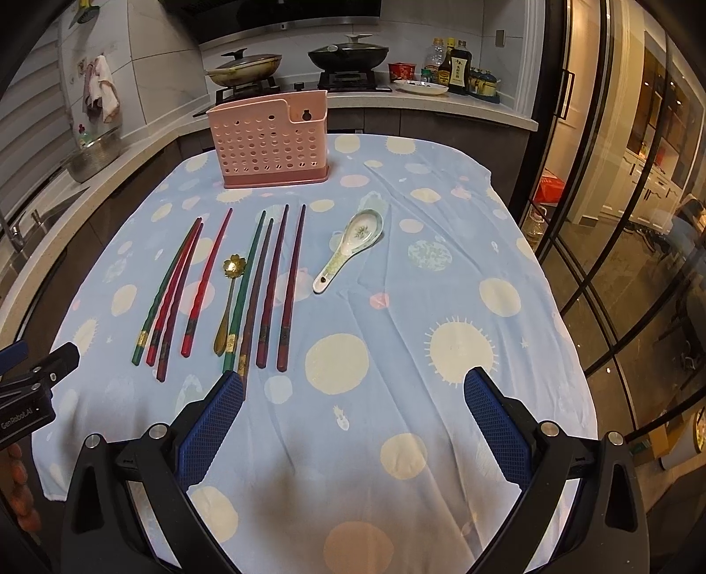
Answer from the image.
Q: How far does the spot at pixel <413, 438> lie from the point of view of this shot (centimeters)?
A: 17.8
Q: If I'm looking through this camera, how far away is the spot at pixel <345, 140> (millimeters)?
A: 497
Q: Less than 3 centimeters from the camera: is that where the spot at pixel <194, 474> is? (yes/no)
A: No
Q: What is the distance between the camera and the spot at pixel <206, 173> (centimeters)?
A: 46.6
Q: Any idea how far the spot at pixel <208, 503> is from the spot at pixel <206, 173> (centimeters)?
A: 56.1
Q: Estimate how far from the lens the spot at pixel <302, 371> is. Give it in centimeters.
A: 21.4
